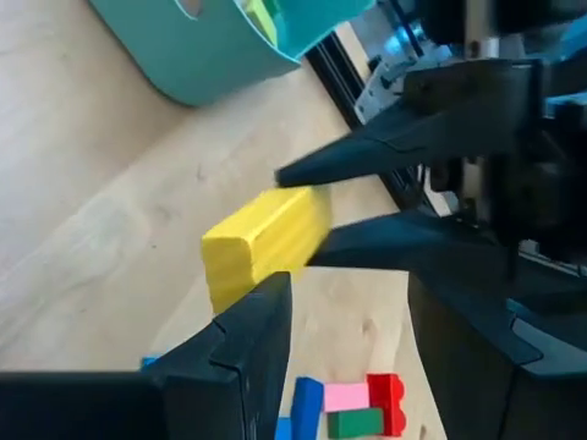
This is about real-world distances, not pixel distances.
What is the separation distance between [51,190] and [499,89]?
247mm

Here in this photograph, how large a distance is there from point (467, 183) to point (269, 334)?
0.396ft

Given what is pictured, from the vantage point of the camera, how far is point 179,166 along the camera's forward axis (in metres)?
0.321

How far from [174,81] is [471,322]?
0.295 m

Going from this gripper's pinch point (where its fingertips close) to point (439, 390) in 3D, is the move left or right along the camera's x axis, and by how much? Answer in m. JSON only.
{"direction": "right", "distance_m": 0.017}

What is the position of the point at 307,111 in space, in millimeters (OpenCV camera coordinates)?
(18, -131, 481)

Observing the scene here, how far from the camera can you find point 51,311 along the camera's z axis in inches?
9.06

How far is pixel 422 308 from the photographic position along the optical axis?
0.298ft

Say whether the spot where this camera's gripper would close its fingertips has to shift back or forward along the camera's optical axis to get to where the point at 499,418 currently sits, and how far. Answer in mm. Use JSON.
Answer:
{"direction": "back", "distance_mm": 47}

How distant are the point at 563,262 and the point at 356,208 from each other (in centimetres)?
36.7

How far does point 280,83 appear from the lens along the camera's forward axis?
453mm

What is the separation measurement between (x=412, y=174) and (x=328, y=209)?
490mm

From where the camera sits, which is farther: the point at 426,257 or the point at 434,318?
the point at 426,257

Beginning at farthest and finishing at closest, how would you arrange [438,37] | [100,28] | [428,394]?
[428,394], [100,28], [438,37]

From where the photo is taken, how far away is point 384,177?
0.585 meters

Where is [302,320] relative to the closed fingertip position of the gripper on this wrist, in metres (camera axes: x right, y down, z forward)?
(-0.004, 0.079, 0.279)

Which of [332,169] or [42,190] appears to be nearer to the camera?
[332,169]

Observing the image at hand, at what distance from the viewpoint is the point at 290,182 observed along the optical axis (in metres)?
0.135

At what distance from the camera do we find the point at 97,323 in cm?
24.7

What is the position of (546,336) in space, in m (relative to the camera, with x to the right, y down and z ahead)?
(0.043, 0.020, 0.065)

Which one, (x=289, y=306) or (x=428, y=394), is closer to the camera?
(x=289, y=306)

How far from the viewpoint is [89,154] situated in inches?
10.56

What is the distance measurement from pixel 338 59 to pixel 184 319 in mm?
410

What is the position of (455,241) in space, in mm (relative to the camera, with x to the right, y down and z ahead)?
(62, 8, 149)

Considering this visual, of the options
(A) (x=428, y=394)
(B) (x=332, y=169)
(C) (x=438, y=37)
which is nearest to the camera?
(B) (x=332, y=169)

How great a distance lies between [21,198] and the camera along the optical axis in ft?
0.761

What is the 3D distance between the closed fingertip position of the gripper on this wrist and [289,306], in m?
0.020
